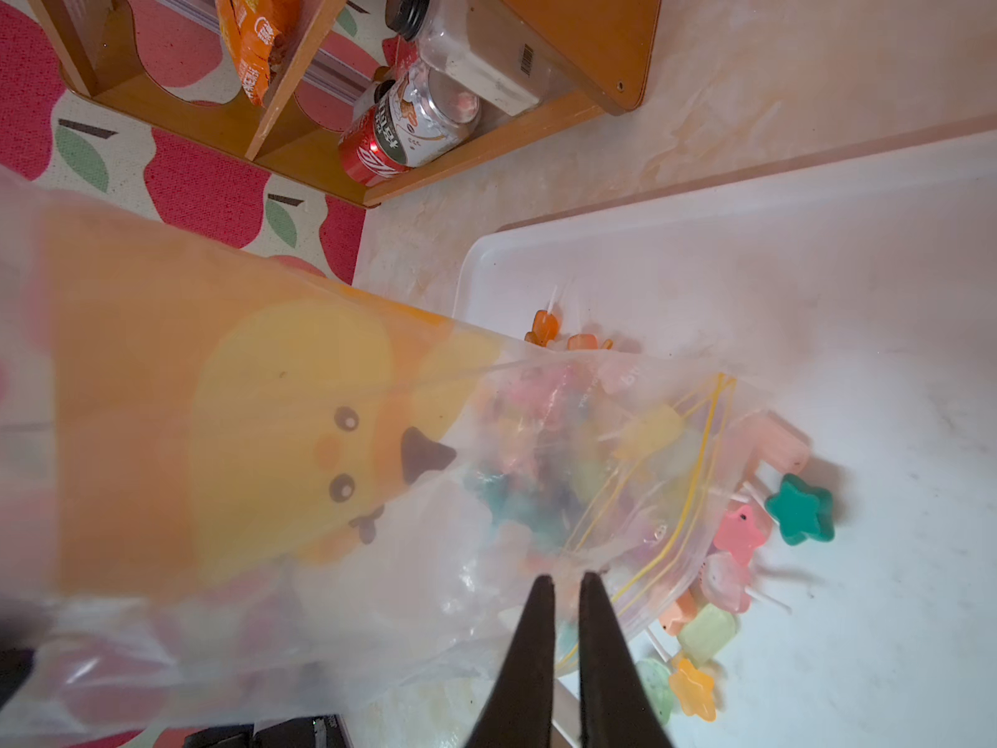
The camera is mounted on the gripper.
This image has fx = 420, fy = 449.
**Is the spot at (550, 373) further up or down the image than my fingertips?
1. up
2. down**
1.

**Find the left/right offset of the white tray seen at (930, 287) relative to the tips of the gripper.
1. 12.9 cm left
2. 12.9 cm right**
2.

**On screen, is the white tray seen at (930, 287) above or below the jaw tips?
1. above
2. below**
1.

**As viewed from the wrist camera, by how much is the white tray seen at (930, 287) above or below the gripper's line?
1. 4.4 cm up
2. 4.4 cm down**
1.

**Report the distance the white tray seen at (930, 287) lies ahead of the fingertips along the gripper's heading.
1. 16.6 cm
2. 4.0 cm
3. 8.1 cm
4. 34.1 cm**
3.

